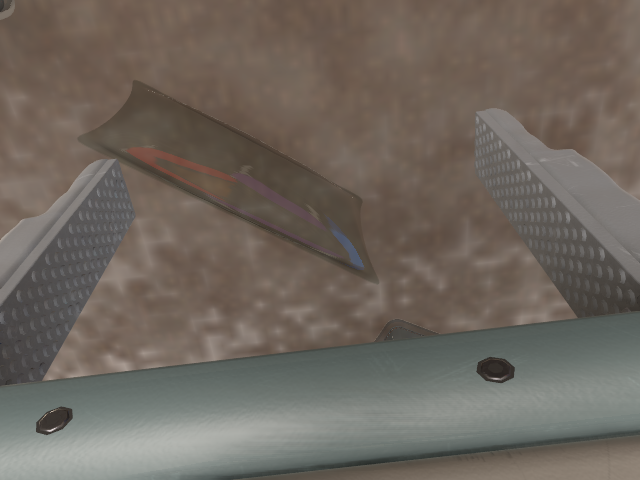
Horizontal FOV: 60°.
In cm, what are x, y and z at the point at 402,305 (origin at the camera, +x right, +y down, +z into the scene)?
(5.5, 4.3, 37.0)

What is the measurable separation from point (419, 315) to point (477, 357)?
1.002 ft

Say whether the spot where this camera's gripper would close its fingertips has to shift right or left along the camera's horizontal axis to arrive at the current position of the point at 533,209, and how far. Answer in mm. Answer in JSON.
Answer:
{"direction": "right", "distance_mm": 66}

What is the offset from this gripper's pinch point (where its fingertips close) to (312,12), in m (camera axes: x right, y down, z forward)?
(0.004, -0.085, 0.069)

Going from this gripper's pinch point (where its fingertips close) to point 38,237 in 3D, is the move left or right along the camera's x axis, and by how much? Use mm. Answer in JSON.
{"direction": "left", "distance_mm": 68}

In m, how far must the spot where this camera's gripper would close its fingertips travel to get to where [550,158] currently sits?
0.089

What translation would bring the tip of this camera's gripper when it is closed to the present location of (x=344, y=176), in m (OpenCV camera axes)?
(0.022, -0.009, 0.115)

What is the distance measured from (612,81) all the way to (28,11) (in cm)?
30.0

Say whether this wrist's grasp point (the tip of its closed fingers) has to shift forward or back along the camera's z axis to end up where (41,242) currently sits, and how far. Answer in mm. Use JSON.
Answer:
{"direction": "back", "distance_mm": 58}

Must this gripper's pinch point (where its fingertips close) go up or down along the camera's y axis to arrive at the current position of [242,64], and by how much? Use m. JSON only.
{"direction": "up", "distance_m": 0.063}

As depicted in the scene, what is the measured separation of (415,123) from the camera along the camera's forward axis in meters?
0.306

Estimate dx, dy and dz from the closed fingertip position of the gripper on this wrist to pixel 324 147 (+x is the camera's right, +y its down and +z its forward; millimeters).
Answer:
(10, -24, 106)

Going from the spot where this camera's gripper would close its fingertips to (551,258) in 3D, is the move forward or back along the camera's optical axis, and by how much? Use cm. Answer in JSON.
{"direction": "back", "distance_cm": 6.5}

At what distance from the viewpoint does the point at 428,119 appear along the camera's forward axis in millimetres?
305

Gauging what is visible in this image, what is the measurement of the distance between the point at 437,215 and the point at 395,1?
124 mm

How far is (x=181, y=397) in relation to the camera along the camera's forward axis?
75 millimetres

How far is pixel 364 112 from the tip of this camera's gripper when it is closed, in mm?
109

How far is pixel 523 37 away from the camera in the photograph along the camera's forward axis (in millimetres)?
285

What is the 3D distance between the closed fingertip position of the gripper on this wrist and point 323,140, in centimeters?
10.8

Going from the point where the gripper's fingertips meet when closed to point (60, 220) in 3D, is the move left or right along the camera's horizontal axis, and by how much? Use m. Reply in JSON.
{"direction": "left", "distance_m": 0.067}
